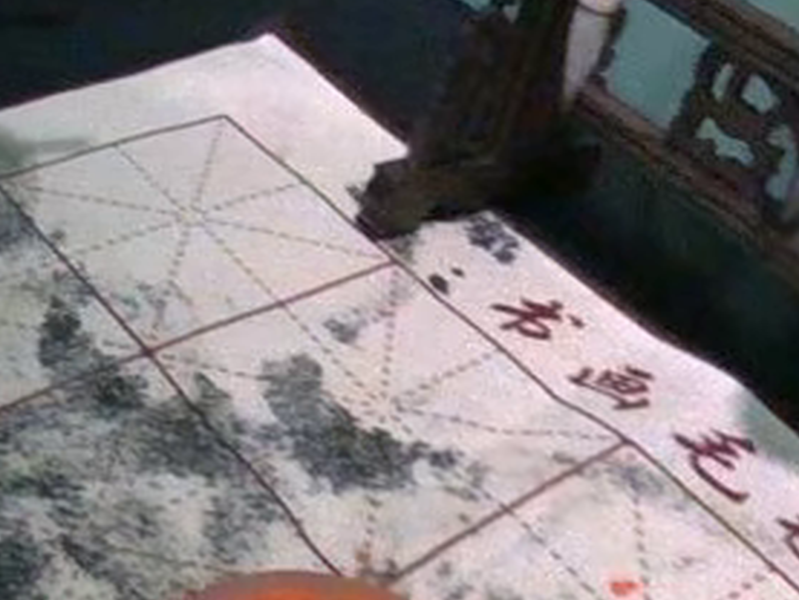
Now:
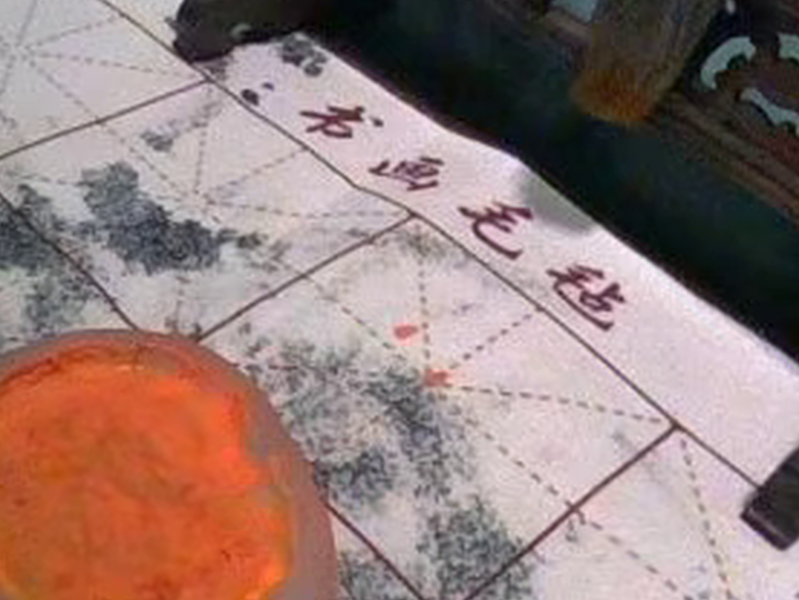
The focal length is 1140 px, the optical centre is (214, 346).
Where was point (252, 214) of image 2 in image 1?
[446, 426]
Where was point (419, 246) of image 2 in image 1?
[634, 481]
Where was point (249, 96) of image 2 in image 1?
[438, 283]
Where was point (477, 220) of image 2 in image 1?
[695, 451]
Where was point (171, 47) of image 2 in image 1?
[354, 221]
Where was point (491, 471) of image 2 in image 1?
out of view
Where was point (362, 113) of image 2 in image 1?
[559, 311]
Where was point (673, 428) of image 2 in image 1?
out of view
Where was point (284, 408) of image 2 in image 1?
out of view
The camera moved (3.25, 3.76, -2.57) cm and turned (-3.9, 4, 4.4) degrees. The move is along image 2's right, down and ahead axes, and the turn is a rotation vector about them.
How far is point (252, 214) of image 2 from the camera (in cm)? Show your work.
Same point in image 1: (446, 426)
Lens distortion: small
With the camera's turn undone = (446, 426) rotated by (3.9, -4, -4.4) degrees = (366, 333)
Parallax in y = 333 - 214 = 119 px
Pixels from centre = 333 - 346 = -13 px
Depth = (focal length * move down - pixels from centre * move ahead) / parallax = (1140 * 3.76 - (-13) * (-2.57)) / 119 = (4286.4 - 33.41) / 119 = 4252.99 / 119 = 35.7 cm
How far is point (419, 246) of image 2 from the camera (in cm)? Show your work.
Same point in image 1: (634, 481)
Lens distortion: small
With the camera's turn undone = (634, 481) rotated by (3.9, -4, -4.4) degrees = (550, 372)
Parallax in x = 550 - 419 = 131 px
Pixels from centre = 550 - 214 = 336 px
Depth = (focal length * move right - pixels from centre * move ahead) / parallax = (1140 * 3.25 - 336 * (-2.57)) / 131 = (3705 - (-863.52)) / 131 = 4568.52 / 131 = 34.9 cm
